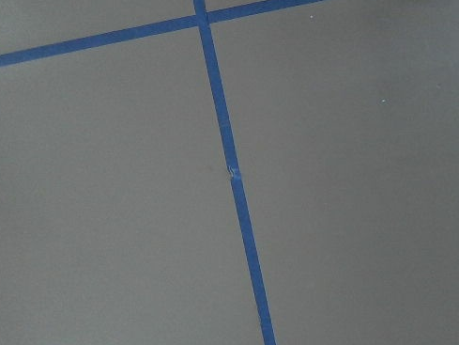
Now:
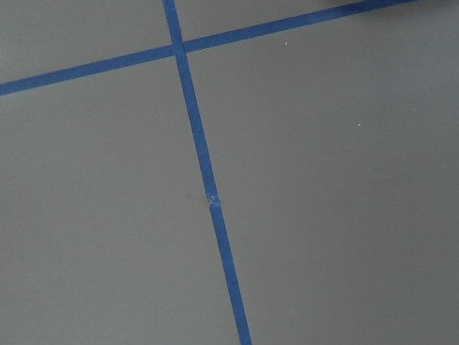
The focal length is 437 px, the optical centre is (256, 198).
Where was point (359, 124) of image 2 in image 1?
[382, 100]
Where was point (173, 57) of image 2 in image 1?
[196, 28]
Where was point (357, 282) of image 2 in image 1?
[375, 258]
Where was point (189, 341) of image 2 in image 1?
[207, 313]
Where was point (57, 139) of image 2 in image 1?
[78, 108]
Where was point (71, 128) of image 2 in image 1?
[93, 97]
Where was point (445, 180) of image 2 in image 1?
out of view
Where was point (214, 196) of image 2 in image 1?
[235, 169]
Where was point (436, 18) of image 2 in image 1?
out of view
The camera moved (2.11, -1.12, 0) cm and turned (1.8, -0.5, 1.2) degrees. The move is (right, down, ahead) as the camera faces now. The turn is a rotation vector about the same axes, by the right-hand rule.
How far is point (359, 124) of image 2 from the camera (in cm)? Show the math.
Match in image 1: (382, 100)
Lens distortion: small
Corrected for the turn = (382, 100) rotated by (-1.8, 0.5, -1.2) degrees = (383, 111)
Parallax in x = 383 − 359 = 24 px
Pixels from centre = 383 − 256 = 127 px
Depth = (focal length × move right − pixels from centre × move ahead) / parallax = (437 × 2.11 − 127 × 0) / 24 = (922.07 − 0) / 24 = 922.07 / 24 = 38.4 cm
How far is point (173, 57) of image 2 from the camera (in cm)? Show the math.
Match in image 1: (196, 28)
Lens distortion: small
Corrected for the turn = (196, 28) rotated by (-1.8, 0.5, -1.2) degrees = (197, 45)
Parallax in x = 197 − 173 = 24 px
Pixels from centre = 197 − 256 = -59 px
Depth = (focal length × move right − pixels from centre × move ahead) / parallax = (437 × 2.11 − (-59) × 0) / 24 = (922.07 − 0) / 24 = 922.07 / 24 = 38.4 cm
